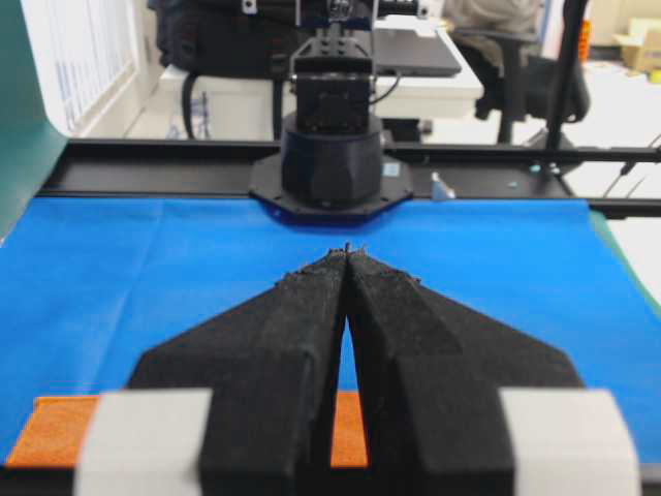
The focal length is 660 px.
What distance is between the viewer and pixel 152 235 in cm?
75.9

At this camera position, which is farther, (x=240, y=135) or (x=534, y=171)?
(x=240, y=135)

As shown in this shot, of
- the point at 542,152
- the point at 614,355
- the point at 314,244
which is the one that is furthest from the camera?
the point at 542,152

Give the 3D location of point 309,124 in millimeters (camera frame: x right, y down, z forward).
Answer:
(-11, -135, 742)

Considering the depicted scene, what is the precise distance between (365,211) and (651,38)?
4.041 meters

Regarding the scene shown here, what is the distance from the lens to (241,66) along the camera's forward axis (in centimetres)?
132.4

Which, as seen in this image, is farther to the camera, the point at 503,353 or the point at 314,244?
the point at 314,244

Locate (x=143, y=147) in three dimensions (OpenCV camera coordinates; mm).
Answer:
(-256, -141, 956)

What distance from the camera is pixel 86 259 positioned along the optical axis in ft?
2.335

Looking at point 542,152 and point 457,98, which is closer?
point 542,152

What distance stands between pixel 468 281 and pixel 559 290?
3.56 inches

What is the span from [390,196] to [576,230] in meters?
0.222

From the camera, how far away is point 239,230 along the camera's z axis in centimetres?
76.8

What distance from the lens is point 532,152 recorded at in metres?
0.952

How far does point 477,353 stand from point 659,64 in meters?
4.635

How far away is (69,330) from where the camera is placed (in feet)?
1.979

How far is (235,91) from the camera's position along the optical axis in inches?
53.20

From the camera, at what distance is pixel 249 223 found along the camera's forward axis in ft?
2.571

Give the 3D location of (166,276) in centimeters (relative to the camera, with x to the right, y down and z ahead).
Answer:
(-15.8, 3.4, 68.4)

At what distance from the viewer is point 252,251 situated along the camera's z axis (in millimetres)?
728

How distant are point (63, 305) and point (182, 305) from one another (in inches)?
4.53

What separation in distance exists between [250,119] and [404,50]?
37.1cm

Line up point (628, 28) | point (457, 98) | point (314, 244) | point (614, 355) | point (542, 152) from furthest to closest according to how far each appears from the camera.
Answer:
1. point (628, 28)
2. point (457, 98)
3. point (542, 152)
4. point (314, 244)
5. point (614, 355)
